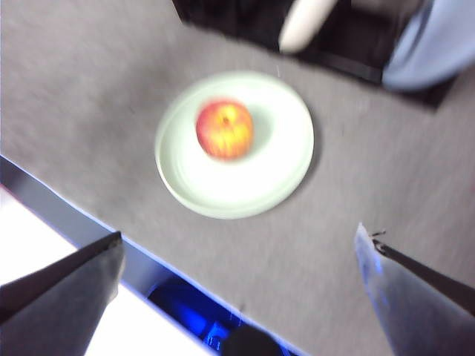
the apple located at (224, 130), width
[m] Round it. Something like 0.07 meters.
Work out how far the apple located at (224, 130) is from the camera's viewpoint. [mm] 375 millimeters from the camera.
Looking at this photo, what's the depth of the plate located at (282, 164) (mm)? I'd estimate 414 millimeters.
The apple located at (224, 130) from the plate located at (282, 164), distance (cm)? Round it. Close to 9 centimeters.
